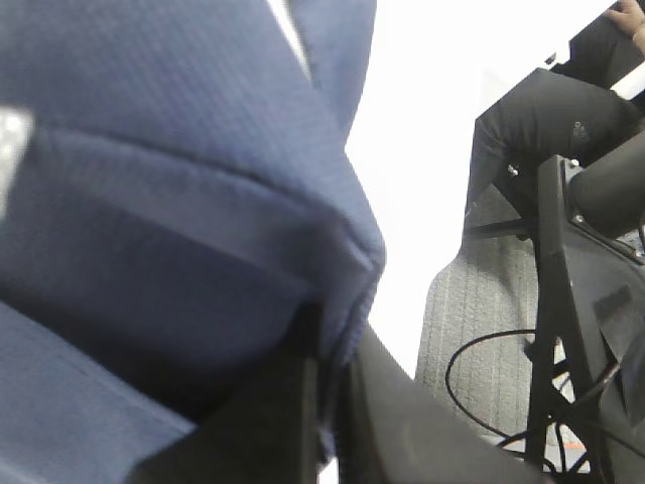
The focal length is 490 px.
Roughly how far is the spot at [520, 294] from the spot at [312, 429] in the actual scene, in inches? Just the number.
59.7

Roughly how far is the spot at [480, 389] from the spot at [461, 293] in the actual scene, in inches? Just the number.
9.5

Roughly how far is the spot at [327, 384] from the spot at [586, 128] in the actual scene, in inches? Just the number.
40.4

So how far away from us is the spot at [327, 384] in this picture, in inches? Just the number.
3.8

the spot at [586, 128] further from lens than the spot at [461, 293]
Nope

Camera-to-spot at [586, 281] range, in inches? Just the number.
16.1

Check: the spot at [520, 294] nearer than 30 inches to camera?
Nope

